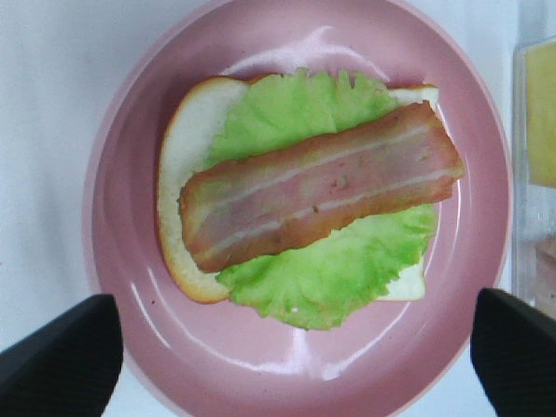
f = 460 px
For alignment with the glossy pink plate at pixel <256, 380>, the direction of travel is left.
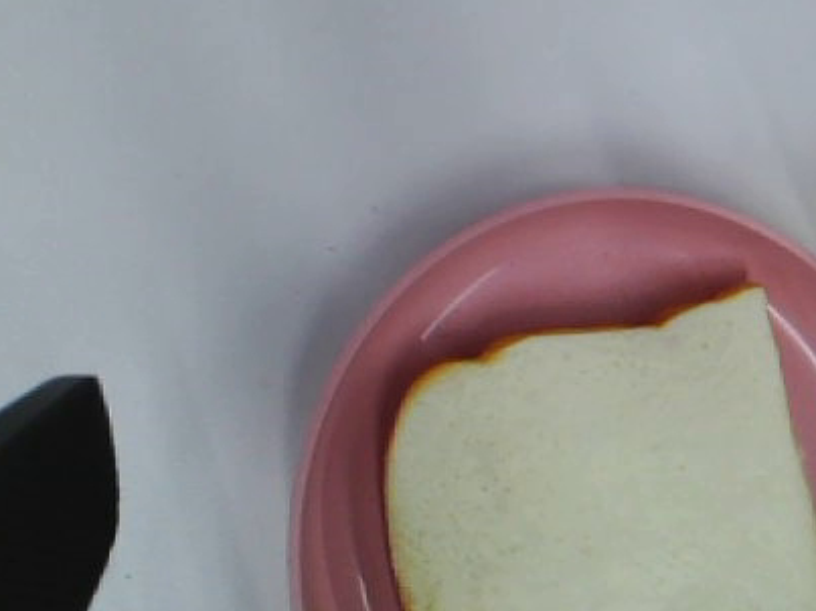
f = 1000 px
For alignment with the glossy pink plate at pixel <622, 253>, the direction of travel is right.
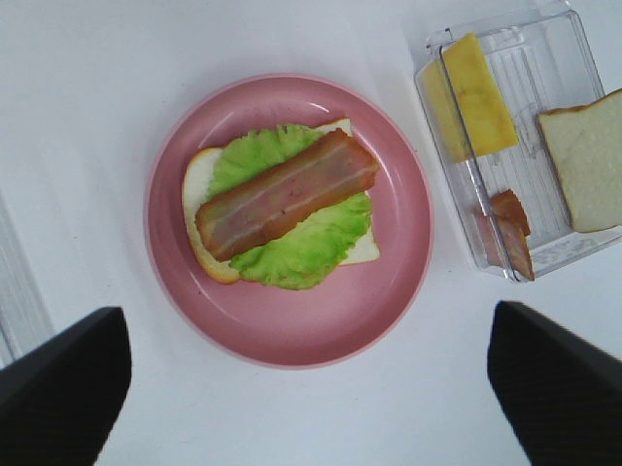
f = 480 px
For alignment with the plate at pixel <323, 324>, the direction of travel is right.
